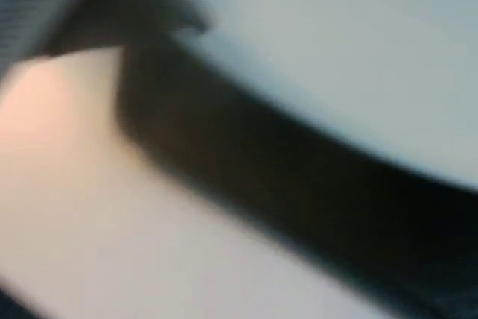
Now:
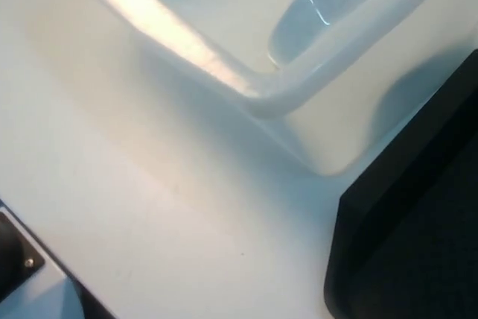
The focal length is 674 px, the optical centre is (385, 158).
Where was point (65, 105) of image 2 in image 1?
out of view
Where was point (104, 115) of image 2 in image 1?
out of view
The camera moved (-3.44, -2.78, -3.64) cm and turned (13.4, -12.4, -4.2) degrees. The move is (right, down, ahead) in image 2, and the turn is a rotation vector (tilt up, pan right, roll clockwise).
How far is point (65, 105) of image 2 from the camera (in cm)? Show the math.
Match in image 1: out of view, so can't triangulate
Depth by eye ≈ 64.7 cm
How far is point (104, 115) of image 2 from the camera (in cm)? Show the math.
Match in image 1: out of view, so can't triangulate
Depth by eye ≈ 62.9 cm
